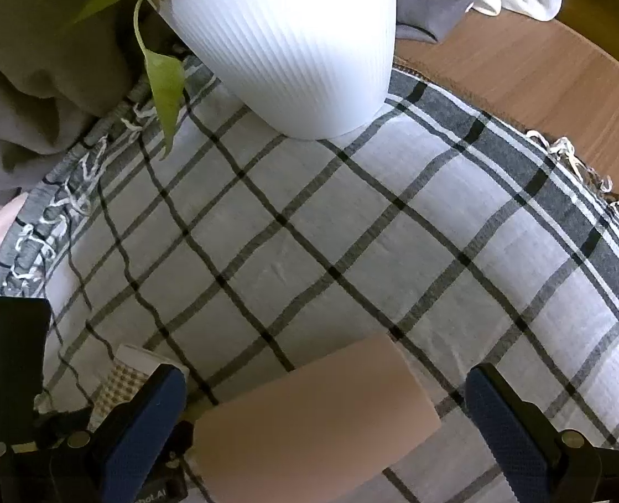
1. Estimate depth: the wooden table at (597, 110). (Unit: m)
0.195 m.
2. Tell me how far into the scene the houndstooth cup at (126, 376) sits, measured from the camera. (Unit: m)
0.178 m.
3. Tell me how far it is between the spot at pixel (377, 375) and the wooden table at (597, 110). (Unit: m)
0.285 m.
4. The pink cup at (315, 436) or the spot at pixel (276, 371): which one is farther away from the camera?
The spot at pixel (276, 371).
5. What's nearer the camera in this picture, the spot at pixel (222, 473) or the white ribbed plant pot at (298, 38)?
The spot at pixel (222, 473).
